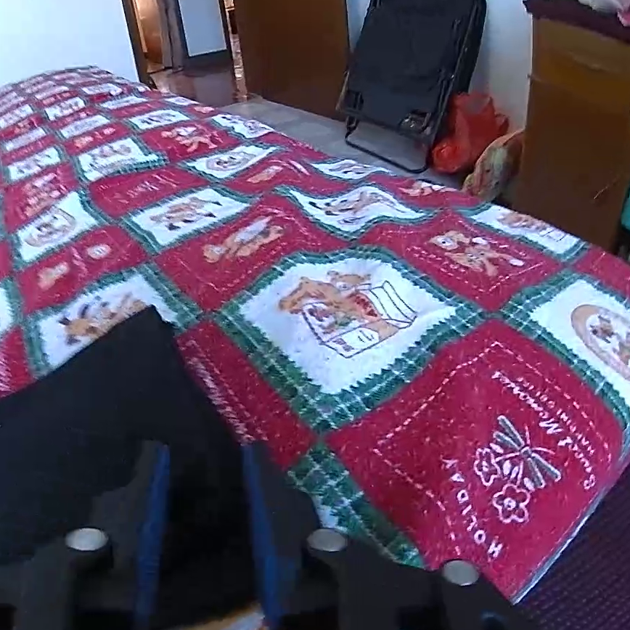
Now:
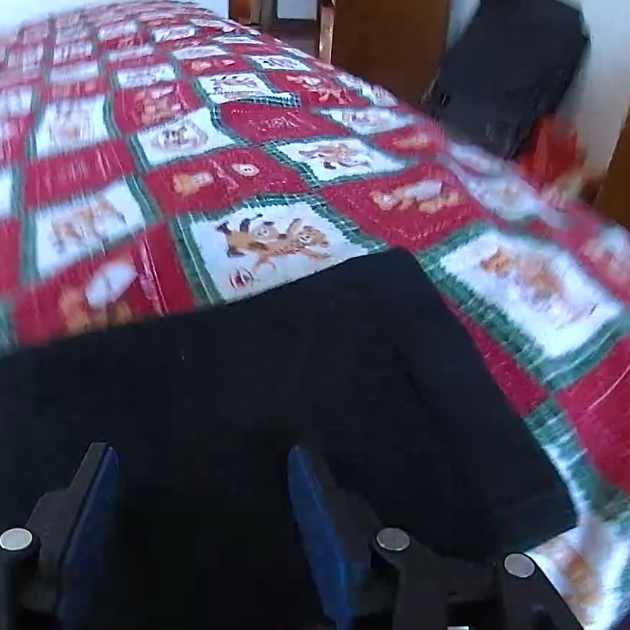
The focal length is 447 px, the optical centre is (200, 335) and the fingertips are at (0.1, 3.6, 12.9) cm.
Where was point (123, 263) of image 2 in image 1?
out of view
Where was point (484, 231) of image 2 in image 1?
[291, 265]
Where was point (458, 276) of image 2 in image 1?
[254, 323]
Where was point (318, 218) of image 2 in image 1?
[147, 288]
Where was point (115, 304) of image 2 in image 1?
out of view
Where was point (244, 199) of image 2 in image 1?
[86, 286]
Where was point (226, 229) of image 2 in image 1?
[66, 320]
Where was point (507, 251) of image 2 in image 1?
[309, 281]
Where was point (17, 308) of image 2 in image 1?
out of view
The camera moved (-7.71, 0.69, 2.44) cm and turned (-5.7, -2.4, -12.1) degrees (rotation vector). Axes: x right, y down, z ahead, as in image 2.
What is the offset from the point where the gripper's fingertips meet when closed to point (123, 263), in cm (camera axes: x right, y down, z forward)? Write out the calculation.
Same point in image 1: out of view, so can't triangulate
Depth by eye ≈ 22.9 cm
Right of the camera = (x − centre x) × depth / focal length = (123 − 200) × 22.9 / 447 = -3.9 cm
Down from the camera = (y − centre y) × depth / focal length = (263 − 335) × 22.9 / 447 = -3.7 cm
From the fingertips = (right, down, depth) − fingertips = (-3.9, -3.7, 22.9) − (0.1, 3.6, 12.9) = (-4.0, -7.3, 10.0) cm
If I closed now, would that point be between the fingertips? no
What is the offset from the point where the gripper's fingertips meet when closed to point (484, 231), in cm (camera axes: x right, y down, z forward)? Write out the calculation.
Same point in image 1: (291, 265)
Lens distortion: too large to triangulate
Depth by eye ≈ 18.4 cm
Right of the camera ≈ 14.1 cm
Down from the camera ≈ -5.1 cm
From the fingertips = (right, down, depth) − fingertips = (14.1, -5.1, 18.4) − (0.1, 3.6, 12.9) = (14.0, -8.7, 5.5) cm
If I closed now, would that point be between the fingertips? no
